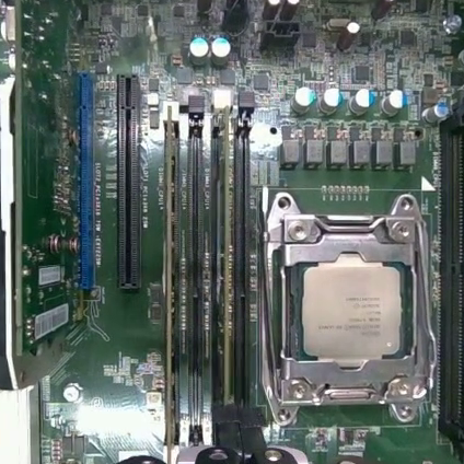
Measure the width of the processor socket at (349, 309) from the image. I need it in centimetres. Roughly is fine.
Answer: roughly 4 cm
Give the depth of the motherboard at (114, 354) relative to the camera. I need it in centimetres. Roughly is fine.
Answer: roughly 19 cm
